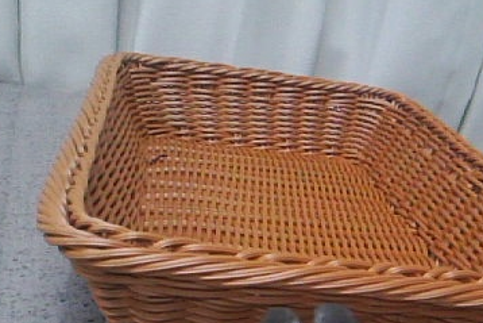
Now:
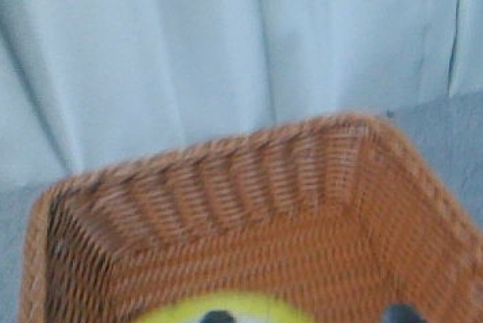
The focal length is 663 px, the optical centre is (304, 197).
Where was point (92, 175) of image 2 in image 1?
[159, 58]
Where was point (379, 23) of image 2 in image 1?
[416, 55]
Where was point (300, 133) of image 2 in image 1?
[338, 86]
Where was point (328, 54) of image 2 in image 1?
[366, 72]
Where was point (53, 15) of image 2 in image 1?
out of view
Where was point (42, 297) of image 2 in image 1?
[109, 84]
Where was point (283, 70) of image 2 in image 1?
[325, 76]
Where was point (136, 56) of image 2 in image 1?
[216, 9]
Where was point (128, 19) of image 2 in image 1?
out of view
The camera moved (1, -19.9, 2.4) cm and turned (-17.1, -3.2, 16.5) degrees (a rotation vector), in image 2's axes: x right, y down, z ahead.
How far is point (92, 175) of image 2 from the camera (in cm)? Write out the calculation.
Match in image 1: (159, 58)
Lens distortion: small
Without the rotation = (159, 58) rotated by (17.1, 3.2, -16.5) degrees = (117, -114)
Disparity in y = -114 - 175 = -289 px
Pixels from centre = -114 - 197 = -311 px
Depth = (focal length · move down - pixels from centre · move ahead) / disparity = (663 · (-19.9) - (-311) · 2.4) / (-289) = (-13193.7 - (-746.4)) / (-289) = -12447.3 / (-289) = 43.1 cm
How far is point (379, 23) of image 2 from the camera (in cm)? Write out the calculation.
Match in image 1: (416, 55)
Lens distortion: small
Without the rotation = (416, 55) rotated by (17.1, 3.2, -16.5) degrees = (389, -211)
Disparity in y = -211 - 23 = -234 px
Pixels from centre = -211 - 197 = -408 px
Depth = (focal length · move down - pixels from centre · move ahead) / disparity = (663 · (-19.9) - (-408) · 2.4) / (-234) = (-13193.7 - (-979.2)) / (-234) = -12214.5 / (-234) = 52.2 cm
